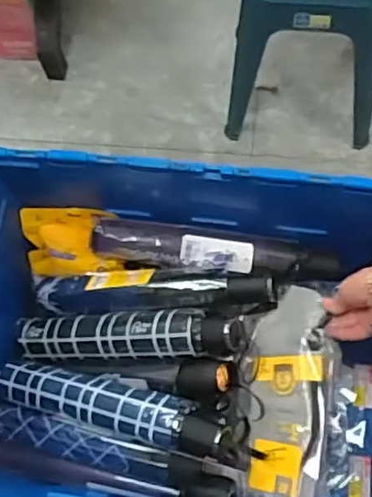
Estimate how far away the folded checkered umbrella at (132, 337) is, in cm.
76.8
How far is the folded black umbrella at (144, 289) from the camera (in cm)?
77.9
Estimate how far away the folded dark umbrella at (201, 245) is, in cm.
79.5
